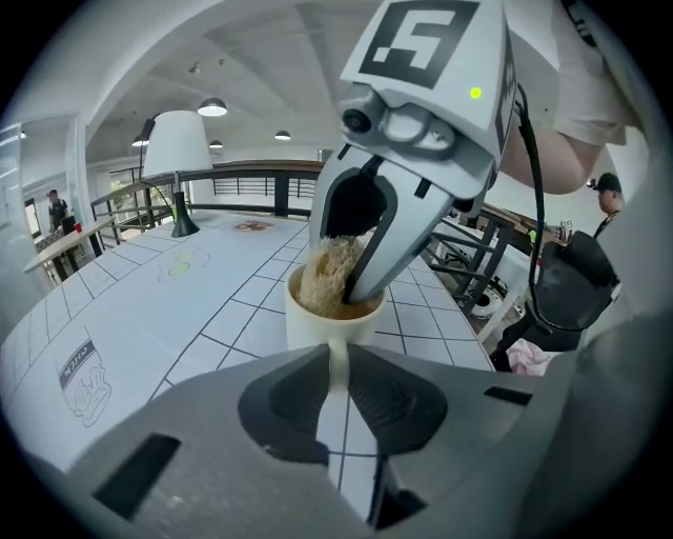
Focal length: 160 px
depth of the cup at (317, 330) 10.9 cm
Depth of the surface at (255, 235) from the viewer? 44.1 cm
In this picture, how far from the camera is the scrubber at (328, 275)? 11.3 cm
